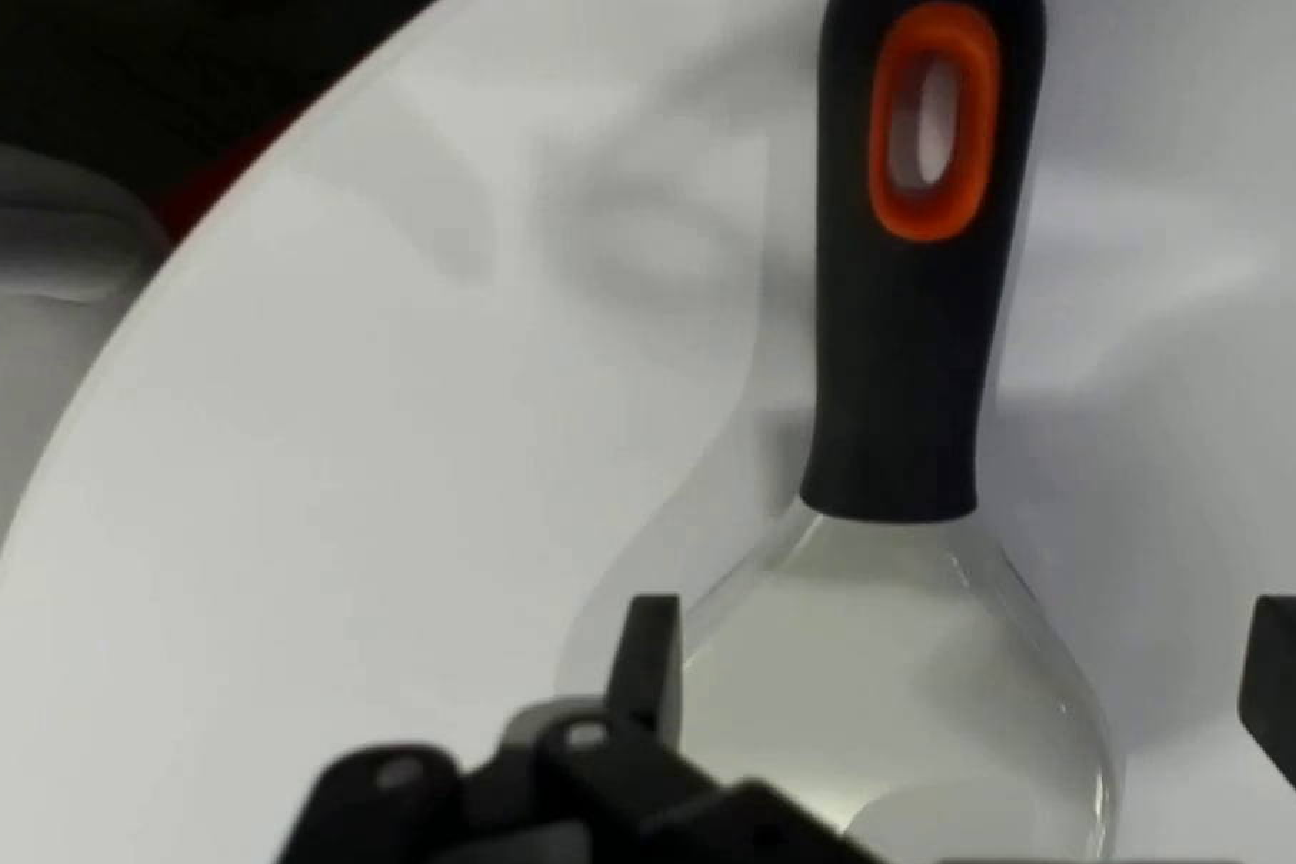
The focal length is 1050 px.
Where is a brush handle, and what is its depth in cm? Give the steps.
Location: (916, 244)
Edges: (816, 254), (1006, 263)
Span in pixels = √((1006 - 816)² + (263 - 254)²) = 190 px
Physical span ≈ 3.5 cm
Depth = focal length · physical span / span in pixels = 1050 · 3.5 / 190 = 19.3 cm
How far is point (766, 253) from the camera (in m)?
0.225
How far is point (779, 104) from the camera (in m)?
0.208
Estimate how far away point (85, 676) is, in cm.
30.5
